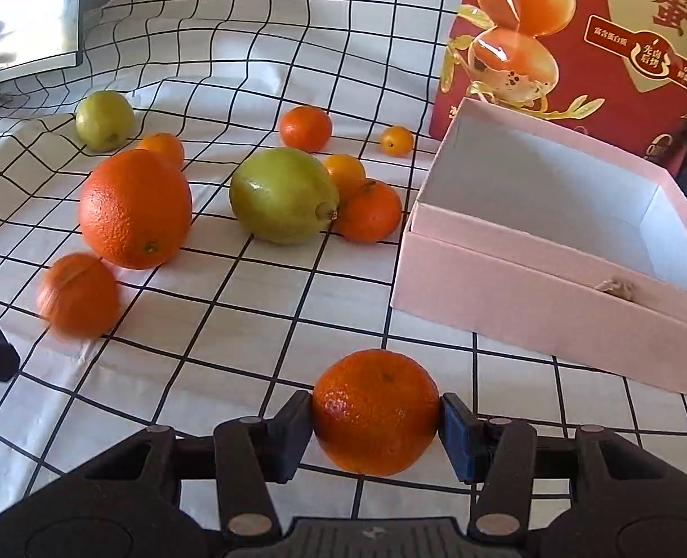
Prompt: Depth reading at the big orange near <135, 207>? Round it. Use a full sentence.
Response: The camera's distance to the big orange near <135, 207> comes out to 20 cm.

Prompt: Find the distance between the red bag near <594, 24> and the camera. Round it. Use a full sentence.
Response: The distance from the camera to the red bag near <594, 24> is 25 cm.

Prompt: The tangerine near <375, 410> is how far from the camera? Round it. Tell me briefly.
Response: The depth of the tangerine near <375, 410> is 12 cm.

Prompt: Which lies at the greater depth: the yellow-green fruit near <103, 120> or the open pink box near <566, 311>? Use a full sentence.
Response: Of the yellow-green fruit near <103, 120> and the open pink box near <566, 311>, the more remote from the camera is the yellow-green fruit.

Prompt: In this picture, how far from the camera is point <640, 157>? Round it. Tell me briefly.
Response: The photo places point <640, 157> at a depth of 30 cm.

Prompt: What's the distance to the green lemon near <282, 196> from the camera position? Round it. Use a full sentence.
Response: The green lemon near <282, 196> has a depth from the camera of 23 cm.

